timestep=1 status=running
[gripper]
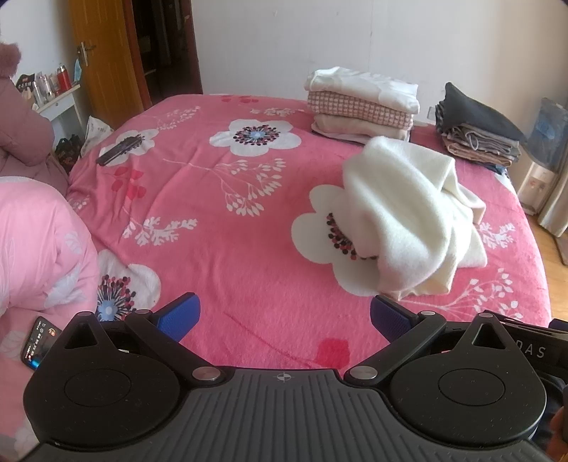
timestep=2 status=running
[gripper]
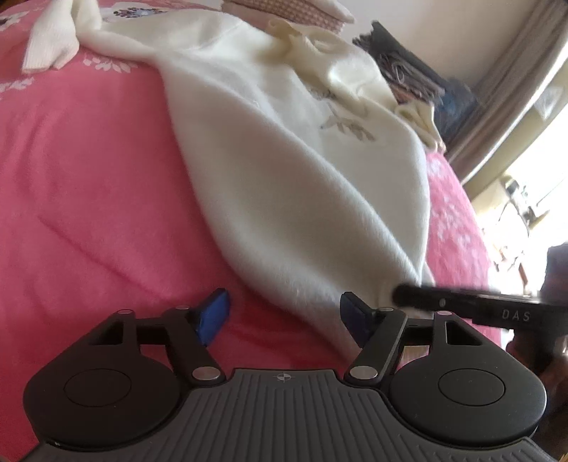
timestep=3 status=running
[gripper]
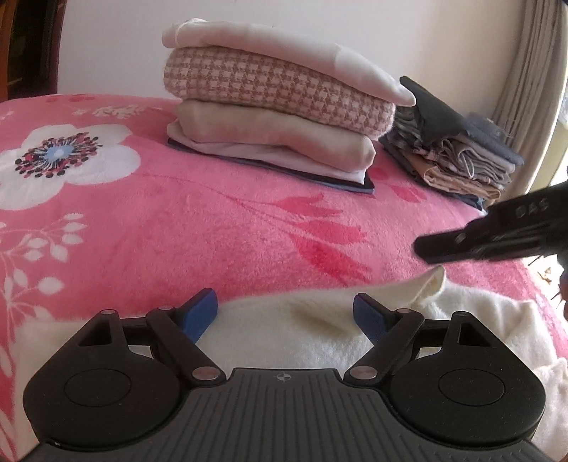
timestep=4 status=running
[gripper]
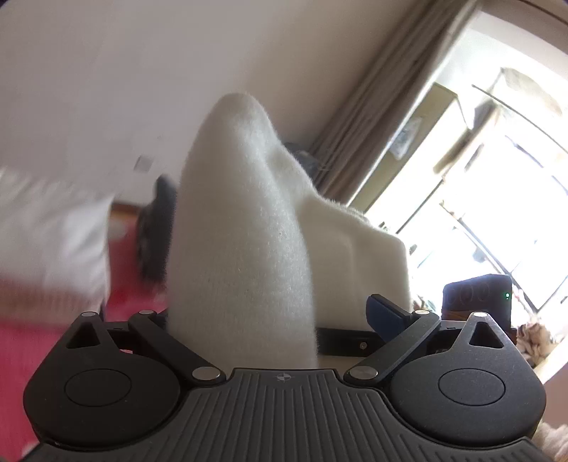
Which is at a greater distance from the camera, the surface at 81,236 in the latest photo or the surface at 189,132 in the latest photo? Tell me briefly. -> the surface at 189,132 in the latest photo
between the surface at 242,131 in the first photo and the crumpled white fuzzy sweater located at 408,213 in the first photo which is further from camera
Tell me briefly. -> Probably the surface at 242,131 in the first photo.
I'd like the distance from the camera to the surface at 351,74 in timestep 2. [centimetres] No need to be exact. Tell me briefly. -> It's 38 centimetres away.
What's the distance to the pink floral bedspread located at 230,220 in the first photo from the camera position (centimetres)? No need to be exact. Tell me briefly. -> Around 48 centimetres.
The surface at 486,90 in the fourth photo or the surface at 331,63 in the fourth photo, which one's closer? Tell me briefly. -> The surface at 331,63 in the fourth photo.
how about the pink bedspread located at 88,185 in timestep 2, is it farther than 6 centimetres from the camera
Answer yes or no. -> yes
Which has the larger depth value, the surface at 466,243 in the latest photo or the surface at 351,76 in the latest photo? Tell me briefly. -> It's the surface at 466,243 in the latest photo.
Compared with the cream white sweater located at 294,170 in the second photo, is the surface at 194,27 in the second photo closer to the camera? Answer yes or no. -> no
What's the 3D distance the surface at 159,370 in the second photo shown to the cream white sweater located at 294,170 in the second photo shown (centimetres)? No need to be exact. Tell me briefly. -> It comes to 12 centimetres.
